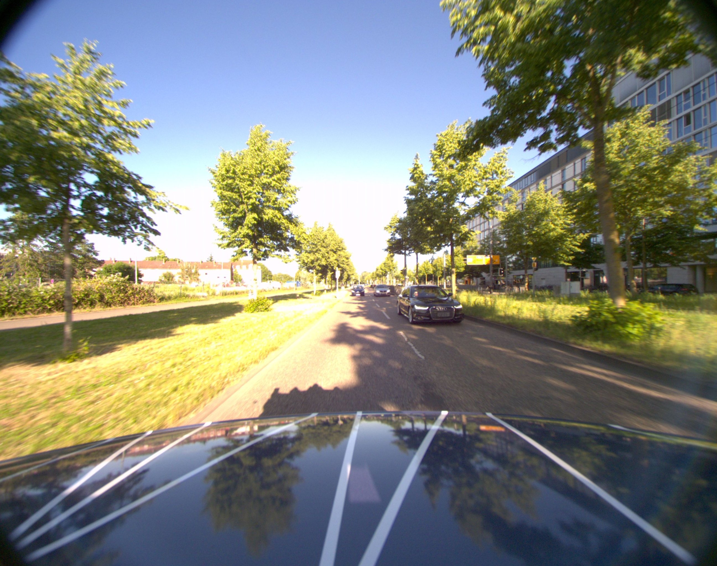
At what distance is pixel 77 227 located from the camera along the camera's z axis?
5408 millimetres

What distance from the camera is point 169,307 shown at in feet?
62.0

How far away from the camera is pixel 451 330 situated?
340 inches

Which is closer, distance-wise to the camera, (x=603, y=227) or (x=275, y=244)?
(x=603, y=227)

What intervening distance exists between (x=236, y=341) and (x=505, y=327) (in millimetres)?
8280

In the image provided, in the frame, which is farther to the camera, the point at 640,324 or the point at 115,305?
the point at 115,305

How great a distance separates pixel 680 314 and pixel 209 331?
1900 centimetres

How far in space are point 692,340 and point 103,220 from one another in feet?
43.8

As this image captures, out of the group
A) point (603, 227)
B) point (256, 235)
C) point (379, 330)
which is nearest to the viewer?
point (603, 227)

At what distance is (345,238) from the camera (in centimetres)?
4591

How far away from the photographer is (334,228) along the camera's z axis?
149 ft

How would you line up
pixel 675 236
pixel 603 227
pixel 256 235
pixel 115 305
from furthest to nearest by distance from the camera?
pixel 675 236
pixel 115 305
pixel 256 235
pixel 603 227

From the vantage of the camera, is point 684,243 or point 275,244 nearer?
point 275,244

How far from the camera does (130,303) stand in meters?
17.9

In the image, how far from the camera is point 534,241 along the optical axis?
23279mm

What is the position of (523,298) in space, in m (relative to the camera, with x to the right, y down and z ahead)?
(13.45, 1.05, 20.69)

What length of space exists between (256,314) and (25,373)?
9.46 m

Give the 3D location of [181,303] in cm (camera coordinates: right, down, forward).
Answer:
(-1550, 156, 2182)

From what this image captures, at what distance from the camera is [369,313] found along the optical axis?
45.4ft

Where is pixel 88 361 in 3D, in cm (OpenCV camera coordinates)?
(-630, 175, 585)

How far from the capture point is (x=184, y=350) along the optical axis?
6838 mm

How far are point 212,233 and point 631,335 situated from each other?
760 inches

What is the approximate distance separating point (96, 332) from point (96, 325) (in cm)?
132
